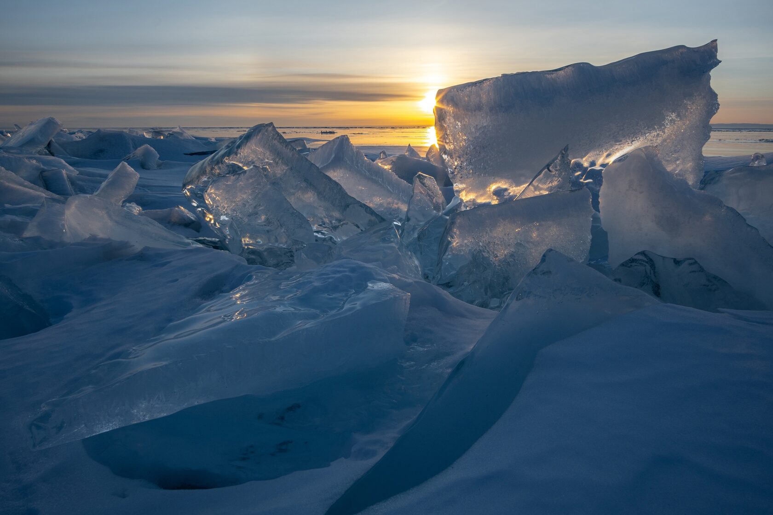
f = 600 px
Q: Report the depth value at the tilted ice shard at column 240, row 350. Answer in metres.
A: 1.37 metres
